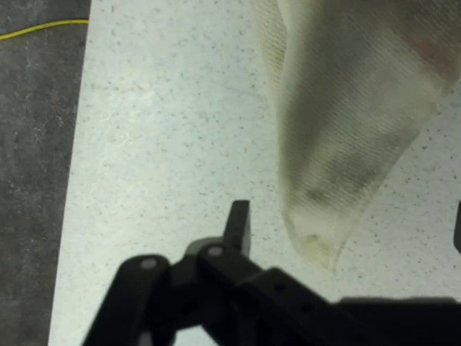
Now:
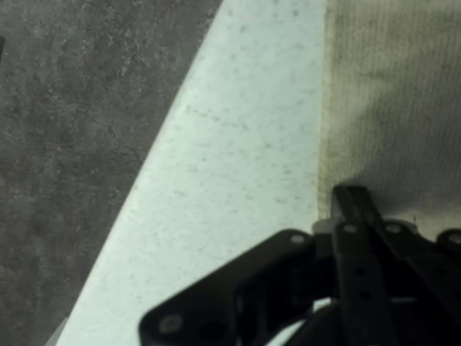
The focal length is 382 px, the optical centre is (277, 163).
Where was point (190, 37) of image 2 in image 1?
hidden
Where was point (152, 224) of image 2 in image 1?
[95, 198]
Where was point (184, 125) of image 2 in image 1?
[94, 94]
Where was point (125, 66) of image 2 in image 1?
hidden
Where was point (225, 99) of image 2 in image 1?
[117, 62]
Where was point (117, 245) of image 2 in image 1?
[72, 231]
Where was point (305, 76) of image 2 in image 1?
[170, 24]
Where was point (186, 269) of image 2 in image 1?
[137, 235]
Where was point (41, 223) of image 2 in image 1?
[32, 325]
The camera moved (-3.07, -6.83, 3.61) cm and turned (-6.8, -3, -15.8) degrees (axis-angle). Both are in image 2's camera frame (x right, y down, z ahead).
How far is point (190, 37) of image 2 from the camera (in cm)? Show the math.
Match in image 1: hidden, so can't triangulate
Estimated depth ~ 108.0 cm
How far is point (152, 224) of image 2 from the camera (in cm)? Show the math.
Match in image 1: (95, 198)
Lens distortion: small
Without the rotation = (95, 198) rotated by (6.8, 3, 15.8) degrees = (122, 106)
Disparity in y = 106 - 224 = -118 px
Pixels from centre = 106 - 163 = -57 px
Depth = (focal length * move down - pixels from centre * move ahead) / disparity = (382 * (-6.83) - (-57) * 3.61) / (-118) = (-2609.06 - (-205.77)) / (-118) = -2403.29 / (-118) = 20.4 cm
